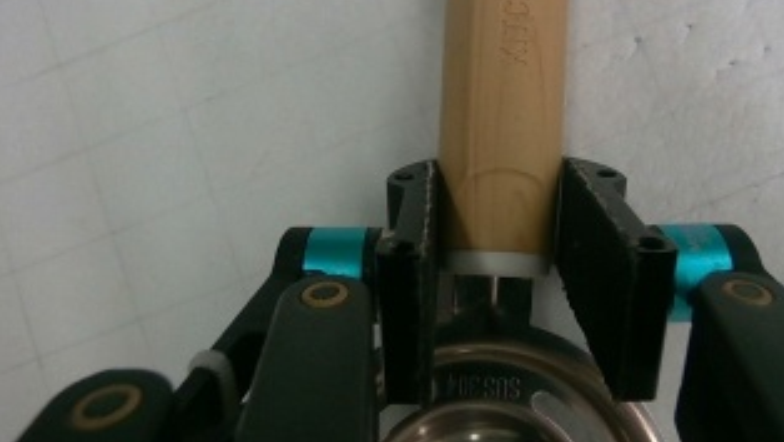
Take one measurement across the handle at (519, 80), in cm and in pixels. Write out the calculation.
True size ≈ 1.9 cm
Opposite edges: (443, 77), (563, 82)
Size in pixels = sqrt((563 - 443)^2 + (82 - 77)^2) = 120 px
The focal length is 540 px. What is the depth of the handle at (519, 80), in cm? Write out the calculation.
Depth = focal length * true size / size in pixels = 540 * 1.9 / 120 = 8.6 cm
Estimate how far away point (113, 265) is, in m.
0.114
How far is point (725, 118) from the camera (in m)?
0.108
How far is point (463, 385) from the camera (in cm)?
8.1
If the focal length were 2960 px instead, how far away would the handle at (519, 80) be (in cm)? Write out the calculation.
Depth = focal length * true size / size in pixels = 2960 * 1.9 / 120 = 46.9 cm
